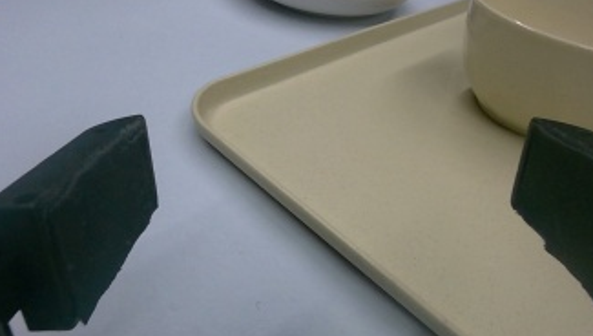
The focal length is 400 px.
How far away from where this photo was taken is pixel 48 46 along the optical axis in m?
0.261

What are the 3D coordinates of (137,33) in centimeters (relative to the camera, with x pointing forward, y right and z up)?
(29.0, -11.6, 9.9)

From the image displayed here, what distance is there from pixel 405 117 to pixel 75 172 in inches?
7.93

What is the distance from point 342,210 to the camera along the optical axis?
0.563 feet

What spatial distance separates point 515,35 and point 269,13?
21.8 cm

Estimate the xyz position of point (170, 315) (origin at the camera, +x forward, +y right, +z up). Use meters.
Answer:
(0.132, -0.041, -0.048)

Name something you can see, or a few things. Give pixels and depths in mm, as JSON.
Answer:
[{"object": "tray", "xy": [358, 156], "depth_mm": 202}, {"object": "bowl", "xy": [577, 50], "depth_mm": 173}]

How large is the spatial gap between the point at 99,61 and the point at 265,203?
16.1cm

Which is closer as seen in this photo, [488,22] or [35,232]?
[35,232]

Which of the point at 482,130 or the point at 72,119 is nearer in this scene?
the point at 72,119

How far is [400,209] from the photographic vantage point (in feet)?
0.578

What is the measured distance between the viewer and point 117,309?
132 mm

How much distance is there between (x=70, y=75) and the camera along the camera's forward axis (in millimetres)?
236

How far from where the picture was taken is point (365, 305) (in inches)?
5.52

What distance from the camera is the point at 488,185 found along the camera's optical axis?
19.5 centimetres

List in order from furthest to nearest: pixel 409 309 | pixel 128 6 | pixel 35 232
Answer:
pixel 128 6
pixel 409 309
pixel 35 232

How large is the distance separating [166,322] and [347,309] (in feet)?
0.197

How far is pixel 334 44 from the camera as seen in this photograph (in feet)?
0.911
